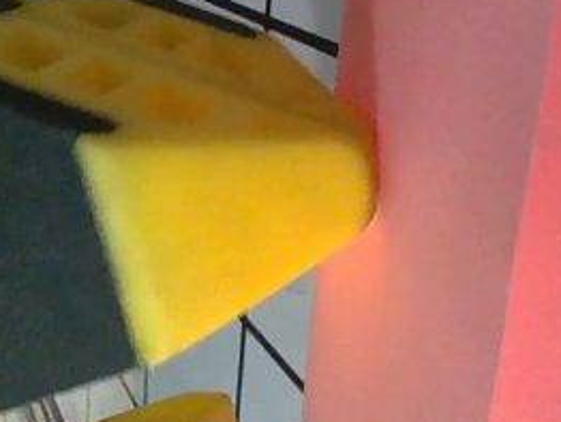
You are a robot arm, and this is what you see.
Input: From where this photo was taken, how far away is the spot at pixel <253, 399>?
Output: 29.3 centimetres
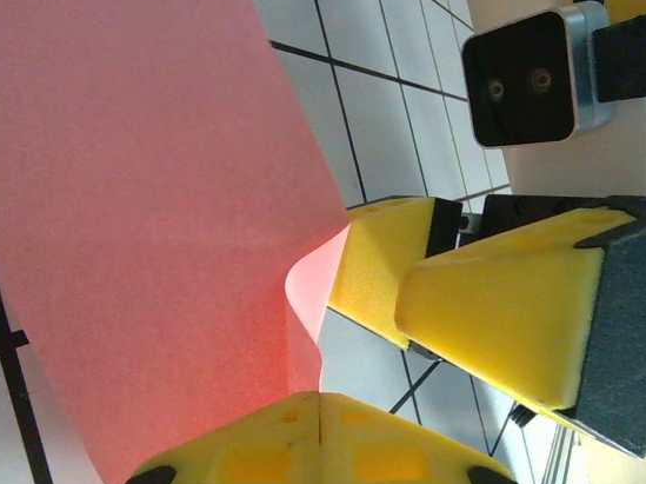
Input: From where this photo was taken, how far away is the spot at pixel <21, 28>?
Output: 12.6 centimetres
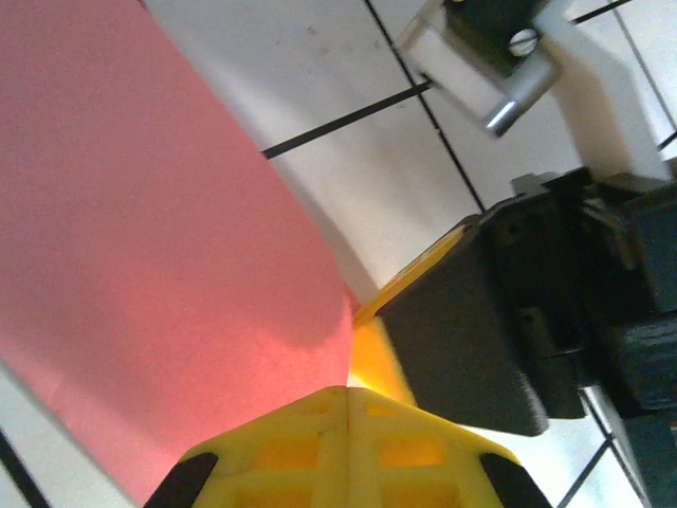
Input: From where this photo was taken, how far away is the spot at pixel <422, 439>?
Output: 7.1 centimetres
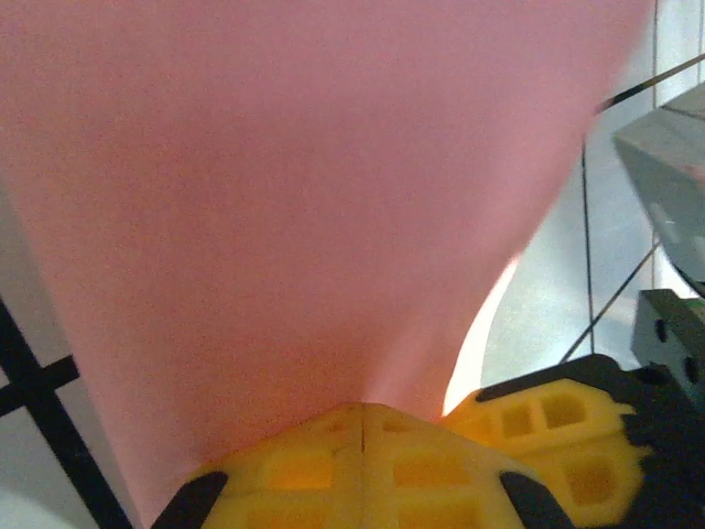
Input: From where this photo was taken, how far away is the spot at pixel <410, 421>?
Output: 8.1 centimetres
